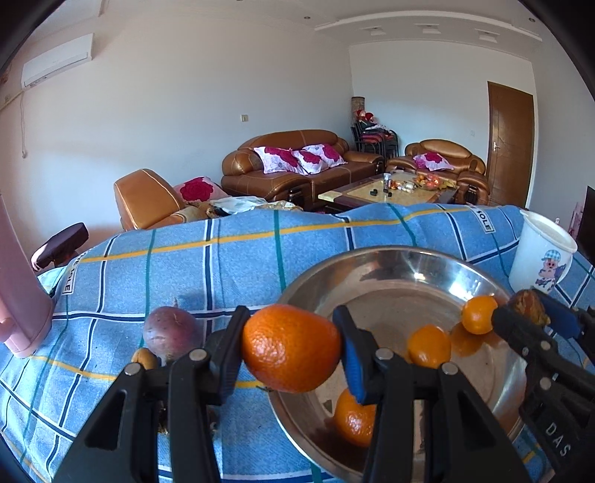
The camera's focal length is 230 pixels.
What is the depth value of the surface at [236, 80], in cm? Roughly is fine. Approximately 207 cm.
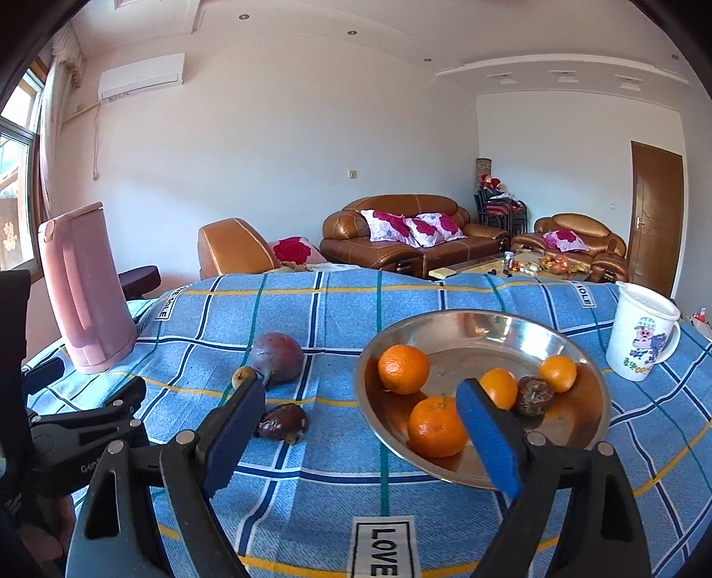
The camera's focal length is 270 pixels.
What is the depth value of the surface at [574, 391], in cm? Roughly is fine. Approximately 19 cm.
